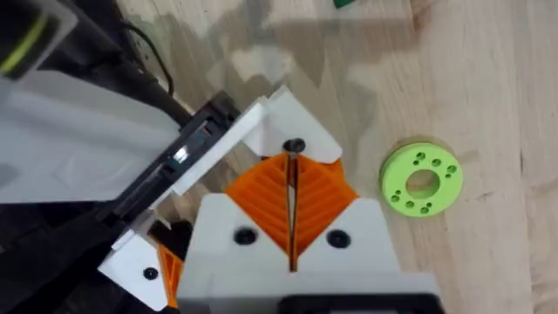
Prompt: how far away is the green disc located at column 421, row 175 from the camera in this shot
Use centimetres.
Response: About 36.1 cm

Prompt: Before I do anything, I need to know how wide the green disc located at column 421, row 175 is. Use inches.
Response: About 3.4 in

